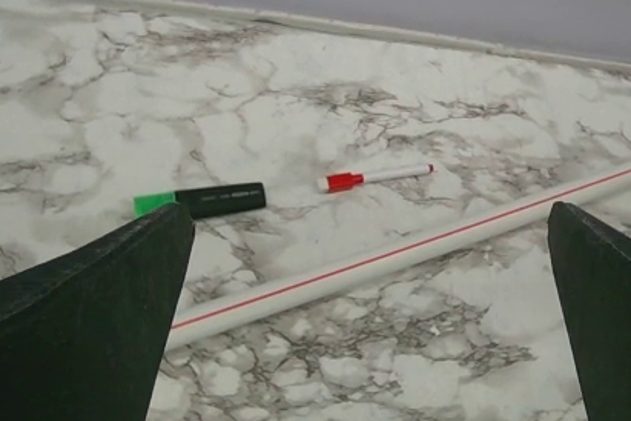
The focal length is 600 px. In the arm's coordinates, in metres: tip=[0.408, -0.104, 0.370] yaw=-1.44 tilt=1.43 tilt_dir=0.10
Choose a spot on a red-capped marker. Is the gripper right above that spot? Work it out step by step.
Red-capped marker: pixel (376, 175)
Going straight down, the gripper lands at: (267, 410)
Offset right in the image ≈ 0.077 m
Offset up in the image ≈ 0.203 m
Image right, in the arm's axes = (cos(yaw), sin(yaw)) = (cos(-1.44), sin(-1.44)) = (0.130, -0.991)
Image up, in the arm's axes = (-sin(yaw), cos(yaw)) = (0.991, 0.130)
Move = offset right × image right + offset up × image up = 0.077 × (0.130, -0.991) + 0.203 × (0.991, 0.130) = (0.211, -0.050) m
New position = tip + move = (0.408, -0.104) + (0.211, -0.050) = (0.619, -0.154) m
Distance to move = √(0.211² + (-0.050)²) = 0.217 m
Lined up (within 0.02 m)? 0.217 ≥ 0.02, so no
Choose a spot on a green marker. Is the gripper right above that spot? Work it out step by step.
Green marker: pixel (201, 200)
Going straight down, the gripper lands at: (267, 410)
Offset right in the image ≈ -0.071 m
Offset up in the image ≈ 0.156 m
Image right, in the arm's axes = (cos(yaw), sin(yaw)) = (cos(-1.44), sin(-1.44)) = (0.130, -0.991)
Image up, in the arm's axes = (-sin(yaw), cos(yaw)) = (0.991, 0.130)
Move = offset right × image right + offset up × image up = -0.071 × (0.130, -0.991) + 0.156 × (0.991, 0.130) = (0.145, 0.091) m
New position = tip + move = (0.408, -0.104) + (0.145, 0.091) = (0.553, -0.013) m
Distance to move = √(0.145² + 0.091²) = 0.171 m
Lined up (within 0.02 m)? 0.171 ≥ 0.02, so no
